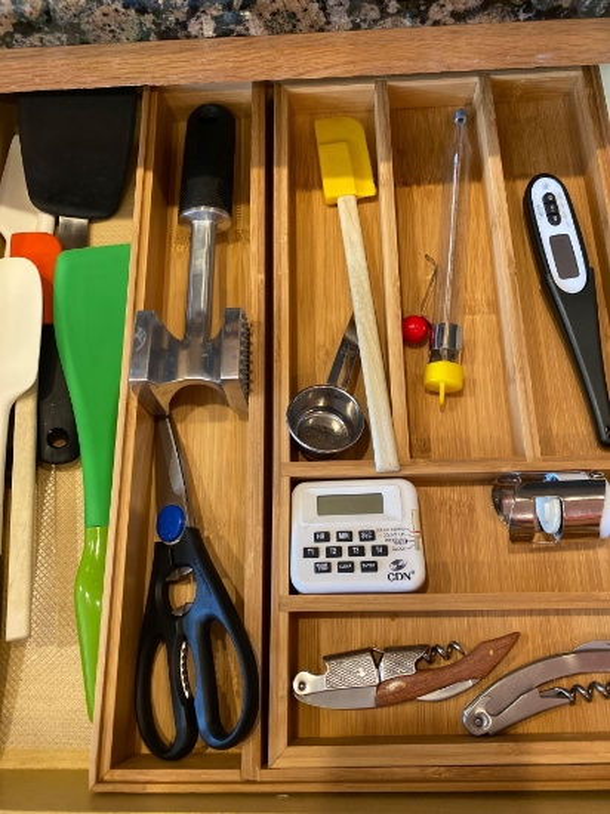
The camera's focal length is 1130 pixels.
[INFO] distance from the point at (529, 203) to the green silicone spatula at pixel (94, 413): 0.294 m
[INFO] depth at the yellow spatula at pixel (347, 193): 0.713 m
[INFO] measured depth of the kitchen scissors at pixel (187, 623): 0.609 m
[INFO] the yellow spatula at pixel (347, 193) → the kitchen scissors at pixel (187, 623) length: 0.287 m
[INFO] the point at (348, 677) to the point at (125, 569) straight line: 0.135 m
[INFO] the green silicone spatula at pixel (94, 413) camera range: 0.657 m
